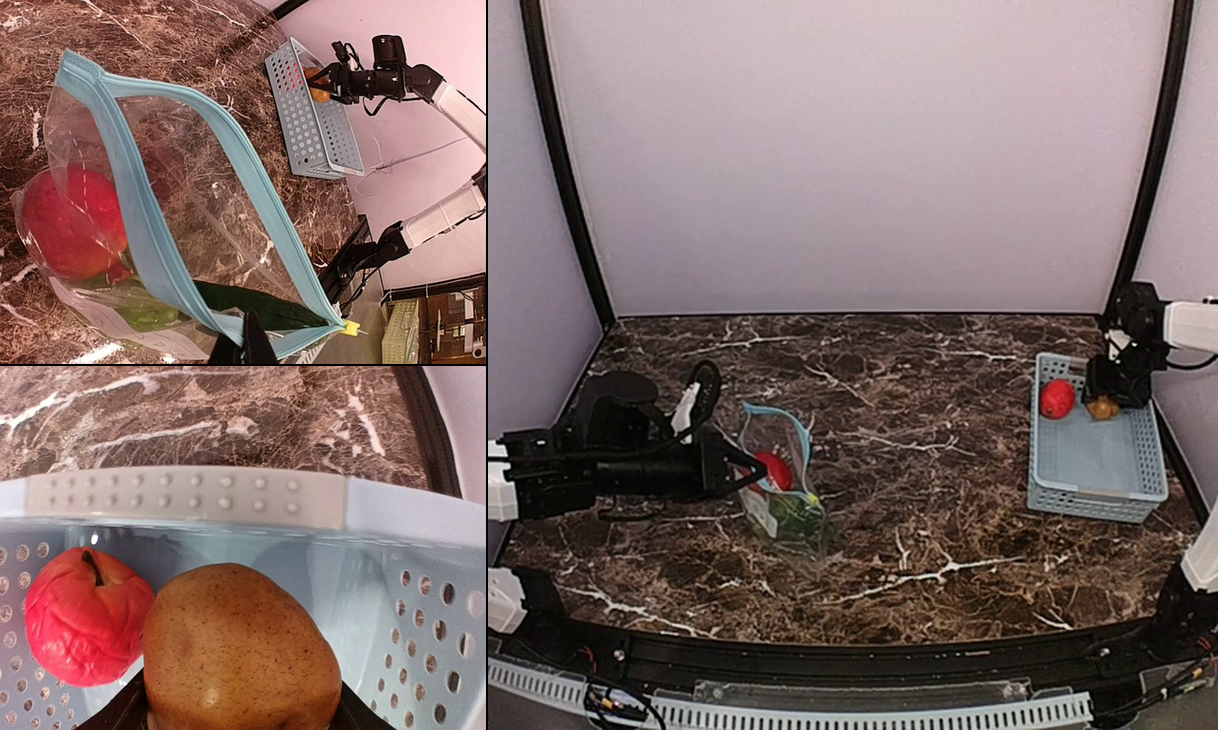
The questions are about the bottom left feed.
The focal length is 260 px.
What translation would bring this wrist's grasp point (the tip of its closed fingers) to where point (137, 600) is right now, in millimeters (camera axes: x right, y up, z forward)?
(-44, 29, 13)

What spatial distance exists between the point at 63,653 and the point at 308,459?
145 millimetres

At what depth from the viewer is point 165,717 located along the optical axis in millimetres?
62

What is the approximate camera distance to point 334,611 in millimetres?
131

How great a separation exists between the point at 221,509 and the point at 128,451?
11.5cm

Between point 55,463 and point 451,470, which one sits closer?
point 451,470

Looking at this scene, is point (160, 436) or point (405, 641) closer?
point (405, 641)

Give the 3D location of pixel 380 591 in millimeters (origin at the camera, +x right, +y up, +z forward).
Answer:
(79, -24, 127)

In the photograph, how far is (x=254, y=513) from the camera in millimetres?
50

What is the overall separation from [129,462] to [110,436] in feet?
0.078

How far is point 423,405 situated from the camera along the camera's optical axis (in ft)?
0.386

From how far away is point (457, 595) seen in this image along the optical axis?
7.1 cm

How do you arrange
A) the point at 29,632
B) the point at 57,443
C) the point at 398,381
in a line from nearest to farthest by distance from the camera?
the point at 29,632 < the point at 398,381 < the point at 57,443

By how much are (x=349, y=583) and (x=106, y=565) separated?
12.1cm

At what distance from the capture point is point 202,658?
0.063 m

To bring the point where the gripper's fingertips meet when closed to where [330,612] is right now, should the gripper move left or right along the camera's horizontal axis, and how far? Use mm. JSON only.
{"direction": "right", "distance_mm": 50}

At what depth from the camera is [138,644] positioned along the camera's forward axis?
103 mm

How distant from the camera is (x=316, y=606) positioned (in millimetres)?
131

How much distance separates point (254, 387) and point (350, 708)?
153mm

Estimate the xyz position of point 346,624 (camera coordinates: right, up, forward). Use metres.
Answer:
(0.061, -0.042, 0.131)

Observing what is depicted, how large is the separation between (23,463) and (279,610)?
20.3 centimetres

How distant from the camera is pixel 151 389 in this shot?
5.13 inches

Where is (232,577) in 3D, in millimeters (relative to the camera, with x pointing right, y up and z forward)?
(-1, -9, 78)

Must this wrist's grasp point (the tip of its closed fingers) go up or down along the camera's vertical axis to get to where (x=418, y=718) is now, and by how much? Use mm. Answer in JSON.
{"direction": "down", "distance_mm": 21}

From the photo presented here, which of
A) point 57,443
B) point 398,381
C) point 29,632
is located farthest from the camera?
point 57,443

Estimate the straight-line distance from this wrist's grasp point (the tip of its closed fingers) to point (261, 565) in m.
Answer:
0.059
